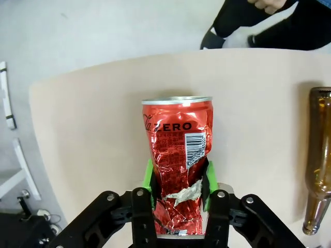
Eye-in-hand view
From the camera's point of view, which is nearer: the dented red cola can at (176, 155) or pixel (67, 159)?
Looks like the dented red cola can at (176, 155).
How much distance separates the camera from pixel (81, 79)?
Roughly 15.9 centimeters from the viewpoint.
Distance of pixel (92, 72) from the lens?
Maybe 15.9 centimeters.
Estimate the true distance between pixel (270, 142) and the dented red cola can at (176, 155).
Roughly 11.5 centimeters in a straight line.
